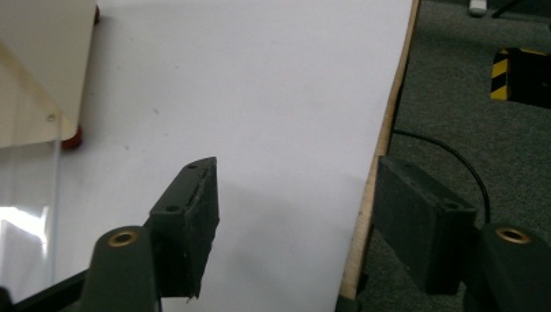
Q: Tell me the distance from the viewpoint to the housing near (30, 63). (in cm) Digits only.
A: 11.7
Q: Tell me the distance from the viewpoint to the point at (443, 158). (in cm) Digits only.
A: 96.5
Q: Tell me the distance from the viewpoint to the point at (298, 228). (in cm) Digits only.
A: 12.2
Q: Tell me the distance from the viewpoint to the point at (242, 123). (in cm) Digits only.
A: 15.7
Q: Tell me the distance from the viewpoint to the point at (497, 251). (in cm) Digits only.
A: 5.9
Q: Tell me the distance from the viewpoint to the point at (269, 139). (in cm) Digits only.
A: 15.1
